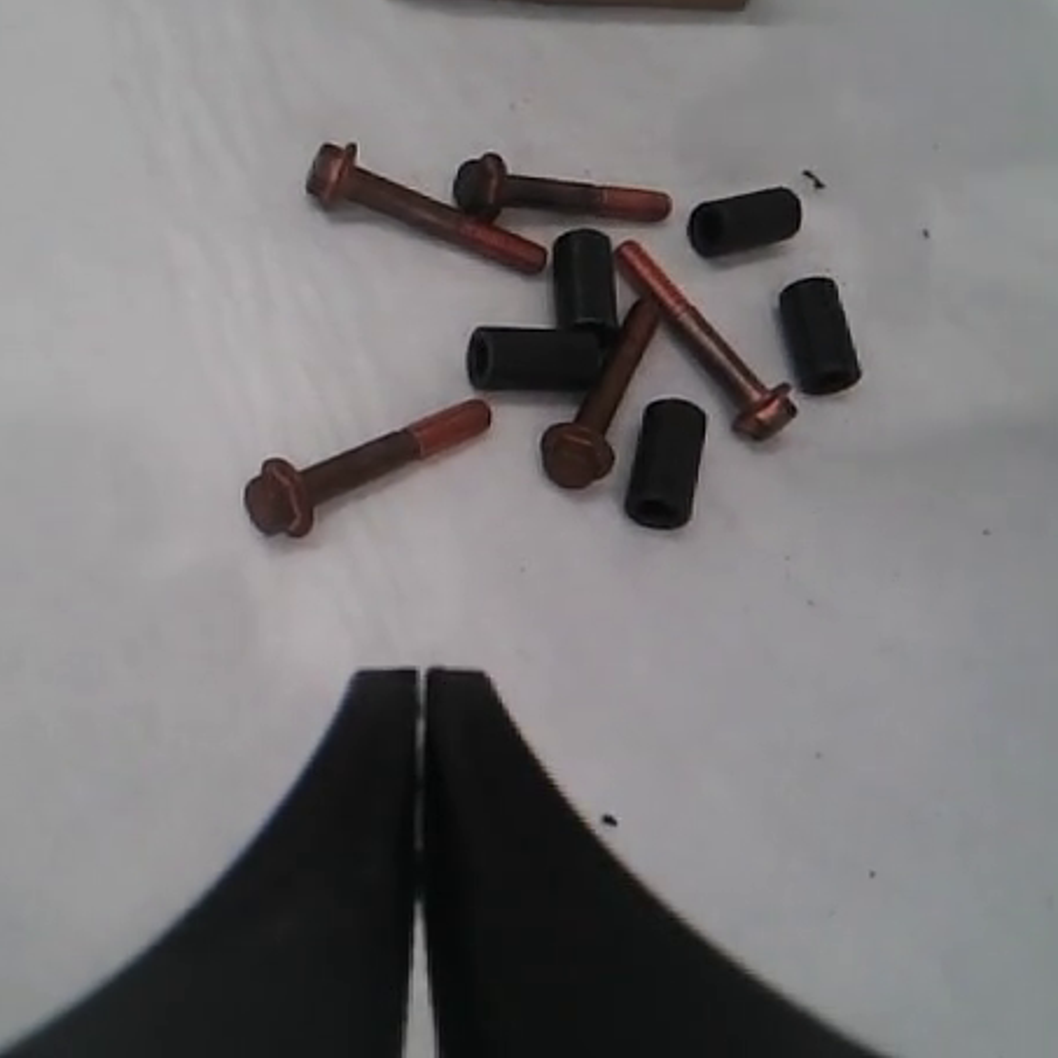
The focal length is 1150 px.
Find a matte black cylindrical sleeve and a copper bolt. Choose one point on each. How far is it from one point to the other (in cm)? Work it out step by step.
Matte black cylindrical sleeve: at (760, 218), depth ≈ 36.3 cm
Copper bolt: at (769, 409), depth ≈ 33.8 cm
Offset in the image plane ≈ 6.1 cm
Depth offset = 36.3 − 33.8 = 2.5 cm
Straight-line distance = √(offset in the image plane² + depth offset²) = √(6.1² + 2.5²) = 6.6 cm
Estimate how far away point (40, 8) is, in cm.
36.0
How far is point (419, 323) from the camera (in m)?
0.346
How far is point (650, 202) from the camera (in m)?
0.364
